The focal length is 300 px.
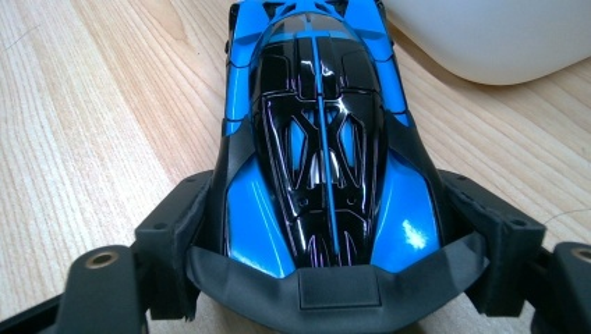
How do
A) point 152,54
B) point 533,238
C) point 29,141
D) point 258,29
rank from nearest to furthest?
point 533,238, point 258,29, point 29,141, point 152,54

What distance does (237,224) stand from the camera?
0.07 meters

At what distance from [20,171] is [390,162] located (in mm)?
140

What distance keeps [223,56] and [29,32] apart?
4.32 inches

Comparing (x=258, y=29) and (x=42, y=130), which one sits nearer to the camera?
(x=258, y=29)

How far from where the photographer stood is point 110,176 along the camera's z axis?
118 millimetres

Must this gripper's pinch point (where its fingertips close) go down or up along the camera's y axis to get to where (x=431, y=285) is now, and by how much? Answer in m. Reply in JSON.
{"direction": "down", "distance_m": 0.017}

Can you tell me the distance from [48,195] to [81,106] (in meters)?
0.04

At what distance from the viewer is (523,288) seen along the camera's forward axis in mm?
63

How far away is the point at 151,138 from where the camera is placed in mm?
127

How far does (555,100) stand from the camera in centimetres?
13.4

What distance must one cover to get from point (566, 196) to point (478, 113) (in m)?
0.04

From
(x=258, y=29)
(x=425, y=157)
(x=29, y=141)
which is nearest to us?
(x=425, y=157)

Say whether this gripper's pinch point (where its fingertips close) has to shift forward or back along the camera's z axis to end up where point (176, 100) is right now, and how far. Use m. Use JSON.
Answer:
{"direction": "forward", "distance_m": 0.025}

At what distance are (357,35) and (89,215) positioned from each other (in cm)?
11.5

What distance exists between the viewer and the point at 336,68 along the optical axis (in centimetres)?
8.7

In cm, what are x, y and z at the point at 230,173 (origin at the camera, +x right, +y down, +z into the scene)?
(-1.6, 0.2, 7.8)

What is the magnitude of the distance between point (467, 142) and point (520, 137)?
0.02m

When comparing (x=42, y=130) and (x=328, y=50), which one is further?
(x=42, y=130)

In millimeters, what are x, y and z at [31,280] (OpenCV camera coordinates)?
(-87, 37, 99)

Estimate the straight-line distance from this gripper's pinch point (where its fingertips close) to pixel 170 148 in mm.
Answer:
63

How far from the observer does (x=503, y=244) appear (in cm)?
6.2

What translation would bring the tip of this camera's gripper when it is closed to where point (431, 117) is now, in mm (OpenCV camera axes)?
(50, -28, 18)

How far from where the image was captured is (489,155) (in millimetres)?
121

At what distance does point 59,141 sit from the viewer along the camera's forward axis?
0.416 feet

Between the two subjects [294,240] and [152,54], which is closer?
[294,240]

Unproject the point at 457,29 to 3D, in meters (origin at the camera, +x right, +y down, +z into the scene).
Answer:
(0.066, -0.056, 0.123)
